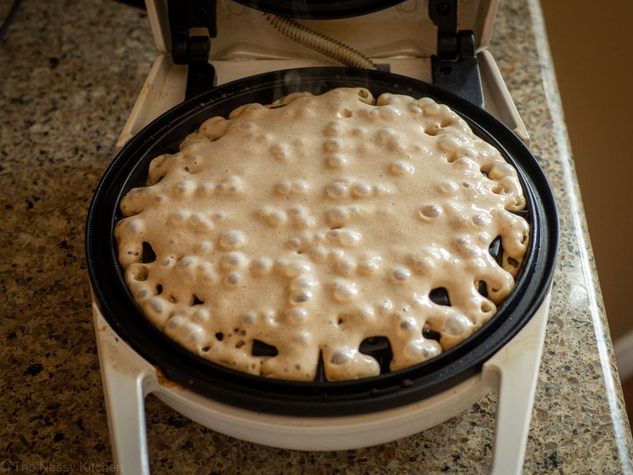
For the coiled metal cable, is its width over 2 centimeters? Nope
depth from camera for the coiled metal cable Somewhere near 48.2 centimeters.
